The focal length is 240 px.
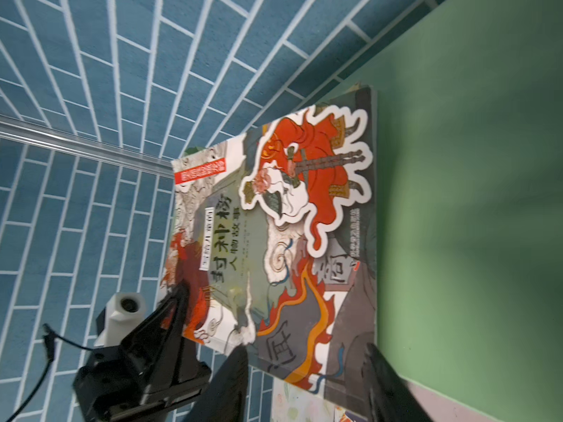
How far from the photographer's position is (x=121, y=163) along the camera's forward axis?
63.3cm

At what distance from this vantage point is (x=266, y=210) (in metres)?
0.19

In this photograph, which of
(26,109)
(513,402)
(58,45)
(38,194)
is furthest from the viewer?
(38,194)

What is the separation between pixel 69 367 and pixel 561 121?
0.80 metres

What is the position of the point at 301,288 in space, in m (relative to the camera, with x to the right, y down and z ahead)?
(0.013, 0.048, 0.151)

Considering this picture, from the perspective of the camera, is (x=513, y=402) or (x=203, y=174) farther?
(x=203, y=174)

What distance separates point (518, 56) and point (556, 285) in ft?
0.31

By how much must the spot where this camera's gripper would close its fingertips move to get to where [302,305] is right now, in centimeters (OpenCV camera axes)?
(0.7, 0.3, 5.7)

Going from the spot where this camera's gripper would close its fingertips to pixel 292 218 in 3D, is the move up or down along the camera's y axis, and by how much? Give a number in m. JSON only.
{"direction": "up", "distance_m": 0.049}

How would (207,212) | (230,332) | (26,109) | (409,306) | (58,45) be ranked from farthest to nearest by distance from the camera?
(26,109) → (58,45) → (207,212) → (230,332) → (409,306)

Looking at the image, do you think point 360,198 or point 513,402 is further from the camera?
point 360,198

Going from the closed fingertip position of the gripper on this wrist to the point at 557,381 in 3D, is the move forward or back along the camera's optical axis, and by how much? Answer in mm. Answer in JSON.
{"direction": "back", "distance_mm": 19}

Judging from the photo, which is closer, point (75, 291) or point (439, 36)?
point (439, 36)

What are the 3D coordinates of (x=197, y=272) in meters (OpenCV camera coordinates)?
(-0.079, 0.055, 0.230)

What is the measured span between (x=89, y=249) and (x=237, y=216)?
0.56 m

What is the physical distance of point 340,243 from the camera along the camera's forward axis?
5.49 inches

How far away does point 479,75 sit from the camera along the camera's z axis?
113mm

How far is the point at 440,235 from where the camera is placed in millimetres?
114

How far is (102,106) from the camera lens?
0.46 m

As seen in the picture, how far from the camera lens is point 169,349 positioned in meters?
0.20

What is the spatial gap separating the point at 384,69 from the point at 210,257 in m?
0.20

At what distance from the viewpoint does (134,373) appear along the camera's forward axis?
0.20 meters

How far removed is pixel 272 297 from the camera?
0.17 metres

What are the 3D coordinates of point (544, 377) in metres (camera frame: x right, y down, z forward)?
(0.095, 0.056, 0.076)

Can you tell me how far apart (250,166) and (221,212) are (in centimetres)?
5.0

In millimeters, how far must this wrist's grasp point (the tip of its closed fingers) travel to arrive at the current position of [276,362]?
71

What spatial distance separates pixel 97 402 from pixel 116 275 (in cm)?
49.2
